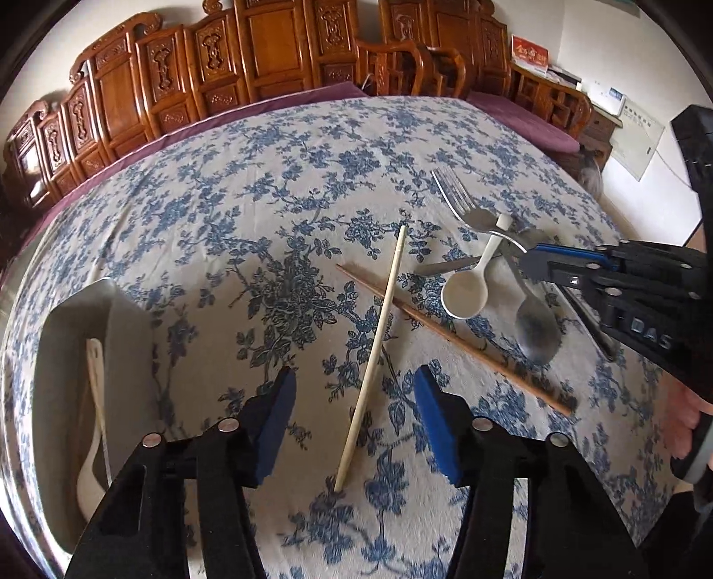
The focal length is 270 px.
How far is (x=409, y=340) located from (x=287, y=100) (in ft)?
3.254

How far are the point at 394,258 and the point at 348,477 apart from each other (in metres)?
0.154

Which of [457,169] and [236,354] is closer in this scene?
[236,354]

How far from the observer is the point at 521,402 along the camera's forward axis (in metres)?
0.149

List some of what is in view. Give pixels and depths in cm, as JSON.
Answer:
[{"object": "brown chopstick", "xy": [446, 332], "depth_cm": 17.4}, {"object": "pale chopstick", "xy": [372, 356], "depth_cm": 16.6}]

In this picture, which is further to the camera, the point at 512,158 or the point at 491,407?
the point at 512,158

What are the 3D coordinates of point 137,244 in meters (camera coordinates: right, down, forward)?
(-0.252, -0.068, 0.236)

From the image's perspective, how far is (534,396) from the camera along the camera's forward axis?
15.0 centimetres

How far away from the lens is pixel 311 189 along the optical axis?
26.3 centimetres

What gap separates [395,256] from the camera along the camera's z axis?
20.6 centimetres

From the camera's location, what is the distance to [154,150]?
0.663 m

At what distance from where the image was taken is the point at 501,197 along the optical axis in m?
0.262

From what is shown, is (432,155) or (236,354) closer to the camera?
(236,354)

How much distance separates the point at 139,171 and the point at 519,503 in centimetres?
66.9

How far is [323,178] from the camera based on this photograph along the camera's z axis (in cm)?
27.5

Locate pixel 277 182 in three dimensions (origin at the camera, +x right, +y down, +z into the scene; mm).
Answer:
(-87, -133, 274)

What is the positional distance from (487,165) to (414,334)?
0.898 feet

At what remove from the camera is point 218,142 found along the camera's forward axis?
36.0 centimetres
